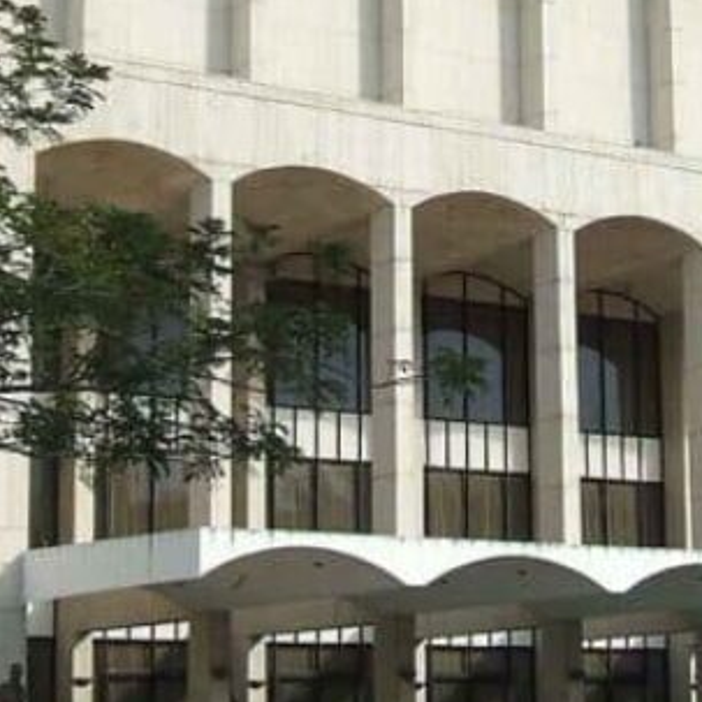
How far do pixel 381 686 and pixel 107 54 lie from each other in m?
11.2

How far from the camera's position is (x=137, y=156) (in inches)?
1409

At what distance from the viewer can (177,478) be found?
124ft

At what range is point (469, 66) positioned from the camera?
43.0 meters

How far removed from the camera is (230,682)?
35068mm

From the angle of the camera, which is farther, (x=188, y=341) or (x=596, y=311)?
(x=596, y=311)

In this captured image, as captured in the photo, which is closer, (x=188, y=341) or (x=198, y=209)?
(x=188, y=341)

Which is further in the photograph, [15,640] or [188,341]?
[15,640]

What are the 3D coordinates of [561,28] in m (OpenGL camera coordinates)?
(3.97, 6.06, -44.00)

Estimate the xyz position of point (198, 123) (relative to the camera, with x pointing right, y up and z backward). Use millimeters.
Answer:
(-2336, 3466, -35918)

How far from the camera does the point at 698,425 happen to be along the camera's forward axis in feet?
132

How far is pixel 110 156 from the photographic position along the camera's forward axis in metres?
35.9

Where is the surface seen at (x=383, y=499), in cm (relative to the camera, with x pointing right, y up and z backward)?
(51, -232, -3703)

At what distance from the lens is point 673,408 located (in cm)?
4485

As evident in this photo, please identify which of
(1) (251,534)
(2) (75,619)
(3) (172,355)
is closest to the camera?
(3) (172,355)

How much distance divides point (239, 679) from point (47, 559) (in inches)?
278

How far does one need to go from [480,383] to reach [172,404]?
7.93 ft

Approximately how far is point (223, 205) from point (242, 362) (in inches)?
698

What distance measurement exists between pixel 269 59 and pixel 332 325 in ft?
73.6

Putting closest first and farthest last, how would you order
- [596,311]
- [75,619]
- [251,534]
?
[251,534] < [75,619] < [596,311]

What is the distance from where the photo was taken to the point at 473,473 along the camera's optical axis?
42.5 meters

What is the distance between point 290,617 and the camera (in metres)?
35.6

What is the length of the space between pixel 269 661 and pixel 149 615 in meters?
6.87
